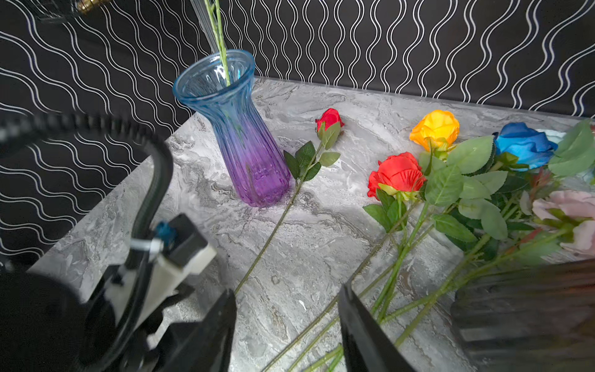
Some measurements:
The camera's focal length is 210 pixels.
**If this image were shown on a transparent display and viewed from its front, is the stem at (x=298, y=188) to the left or right of the red rose at (x=399, y=173)?**
left

**Suppose the stem at (x=298, y=188) gets towed away from the red rose at (x=399, y=173). Which side of the stem at (x=298, y=188) is at the front, right or left?**
left

